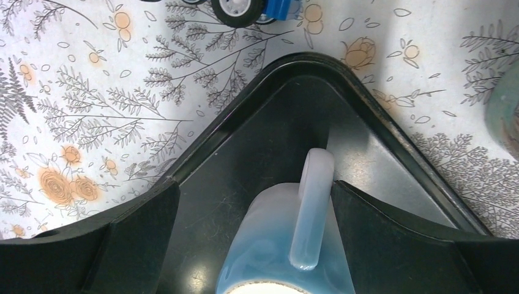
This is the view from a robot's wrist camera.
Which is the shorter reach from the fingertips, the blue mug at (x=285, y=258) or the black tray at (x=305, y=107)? The blue mug — that one's closer.
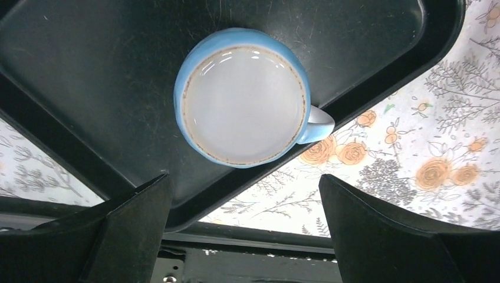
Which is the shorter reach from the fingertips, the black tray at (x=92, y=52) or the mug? The mug — that one's closer.
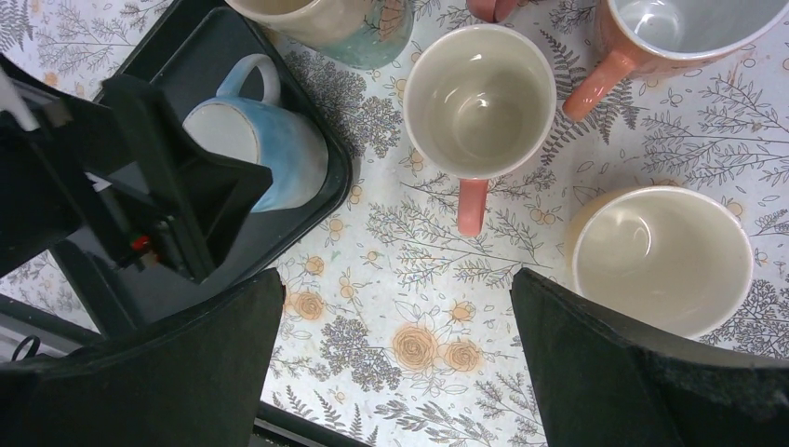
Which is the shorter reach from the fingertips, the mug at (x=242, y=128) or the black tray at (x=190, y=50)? The mug — that one's closer.
